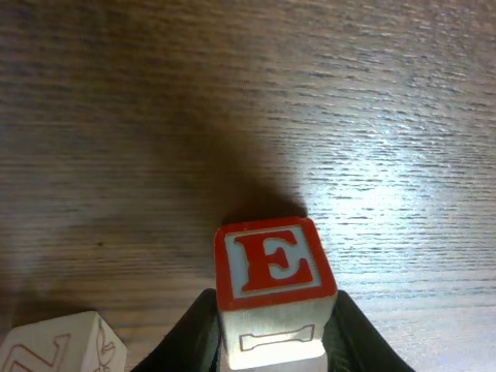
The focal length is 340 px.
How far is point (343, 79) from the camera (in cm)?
8.1
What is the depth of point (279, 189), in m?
0.10
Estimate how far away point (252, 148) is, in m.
0.09
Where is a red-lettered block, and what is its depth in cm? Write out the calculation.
Pixel: (277, 290)
Opposite edges: (218, 299), (334, 282)
Apparent size = sqrt((334 - 218)^2 + (299 - 282)^2) = 117 px
Physical size ≈ 2.8 cm
Depth = focal length * physical size / apparent size = 340 * 2.8 / 117 = 8.1 cm
